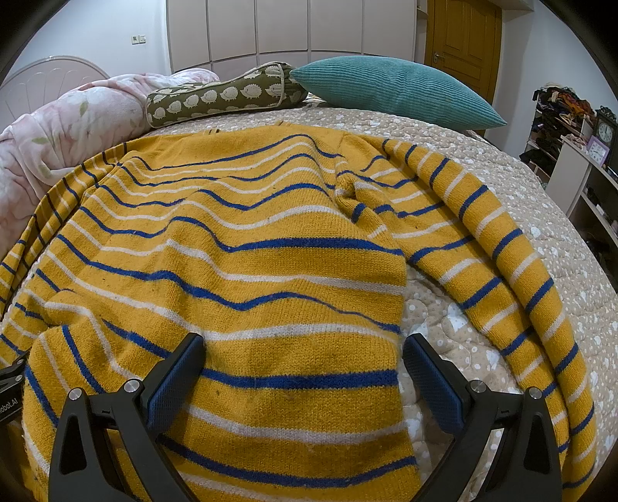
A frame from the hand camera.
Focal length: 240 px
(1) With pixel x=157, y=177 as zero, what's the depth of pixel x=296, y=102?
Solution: 7.8 in.
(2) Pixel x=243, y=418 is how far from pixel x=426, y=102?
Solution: 19.3 in.
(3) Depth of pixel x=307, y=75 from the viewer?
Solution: 12.6 in.
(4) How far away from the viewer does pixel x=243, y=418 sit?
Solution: 3.0 in.
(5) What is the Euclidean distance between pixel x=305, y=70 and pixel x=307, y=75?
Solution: 0.5 in.
